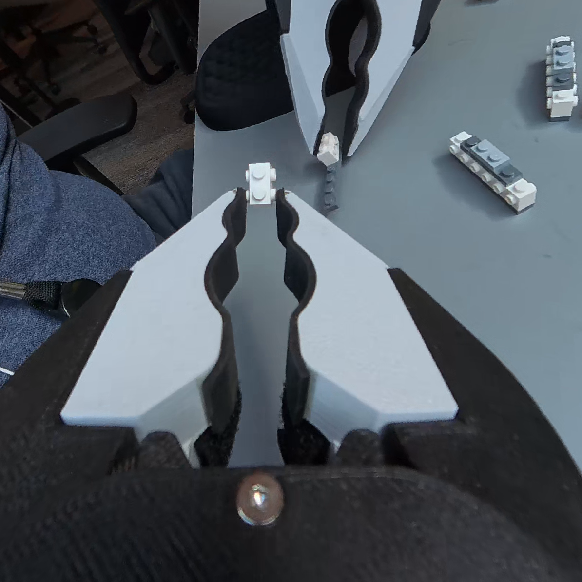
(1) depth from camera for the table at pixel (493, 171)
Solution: roughly 6.9 inches
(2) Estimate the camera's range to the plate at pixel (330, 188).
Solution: roughly 8.5 inches
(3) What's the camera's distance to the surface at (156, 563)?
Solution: roughly 2.0 inches
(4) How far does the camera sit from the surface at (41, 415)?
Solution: roughly 2.6 inches
